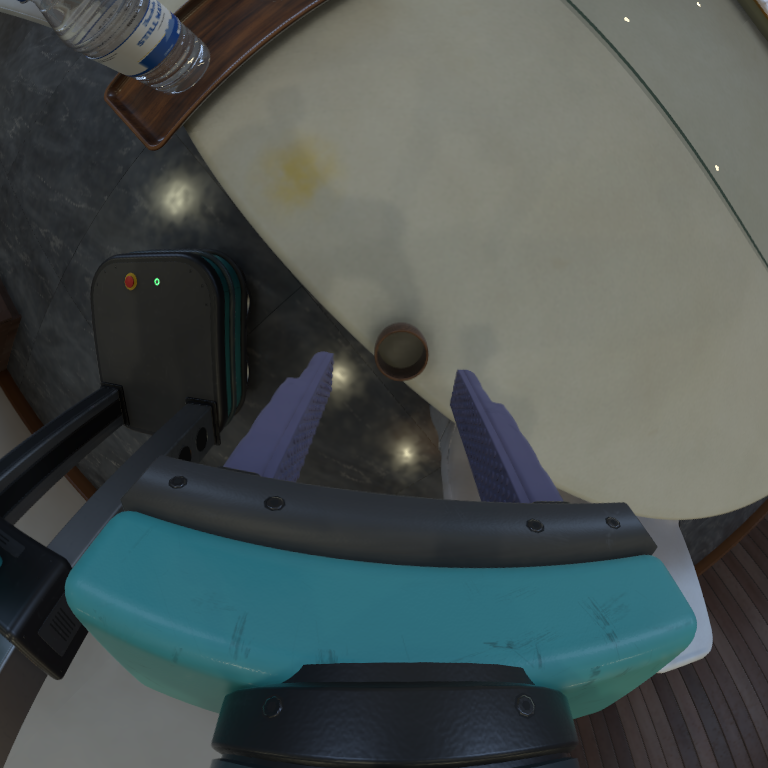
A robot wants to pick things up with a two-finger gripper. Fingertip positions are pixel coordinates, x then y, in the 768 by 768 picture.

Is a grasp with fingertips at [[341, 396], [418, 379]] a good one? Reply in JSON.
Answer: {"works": false, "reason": "slips"}

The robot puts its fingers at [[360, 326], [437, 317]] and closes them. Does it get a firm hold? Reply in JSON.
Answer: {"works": false, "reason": "slips"}

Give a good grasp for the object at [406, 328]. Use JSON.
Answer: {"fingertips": [[363, 351], [438, 344]]}

